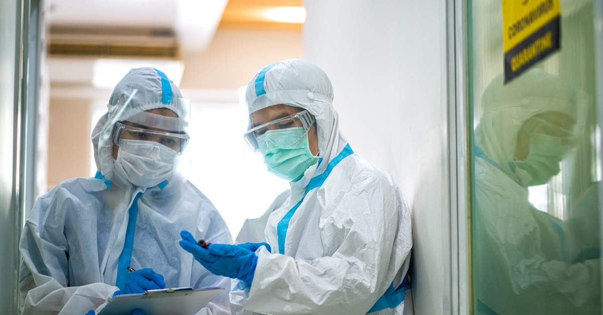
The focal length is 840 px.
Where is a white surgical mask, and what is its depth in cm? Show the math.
Pixel: (145, 162)
Endpoints: (115, 159), (176, 165)
Span in pixels = sqrt((176 - 115)**2 + (165 - 159)**2) = 61 px
Actual span ~ 14.4 cm
Depth = focal length * actual span / span in pixels = 840 * 14.4 / 61 = 198.3 cm
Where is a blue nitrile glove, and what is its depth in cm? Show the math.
Pixel: (222, 258)
Endpoints: (180, 242), (255, 271)
Span in pixels = sqrt((255 - 180)**2 + (271 - 242)**2) = 80 px
Actual span ~ 16.2 cm
Depth = focal length * actual span / span in pixels = 840 * 16.2 / 80 = 170.1 cm
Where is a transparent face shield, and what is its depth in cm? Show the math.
Pixel: (149, 122)
Endpoints: (109, 114), (187, 128)
Span in pixels = sqrt((187 - 109)**2 + (128 - 114)**2) = 79 px
Actual span ~ 19.1 cm
Depth = focal length * actual span / span in pixels = 840 * 19.1 / 79 = 203.1 cm
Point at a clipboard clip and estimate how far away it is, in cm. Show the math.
Pixel: (168, 290)
Endpoints: (144, 292), (192, 288)
Span in pixels = sqrt((192 - 144)**2 + (292 - 288)**2) = 48 px
Actual span ~ 9.8 cm
Depth = focal length * actual span / span in pixels = 840 * 9.8 / 48 = 171.5 cm
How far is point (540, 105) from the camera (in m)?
1.439
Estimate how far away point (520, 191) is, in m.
1.496
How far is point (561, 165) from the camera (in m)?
1.390
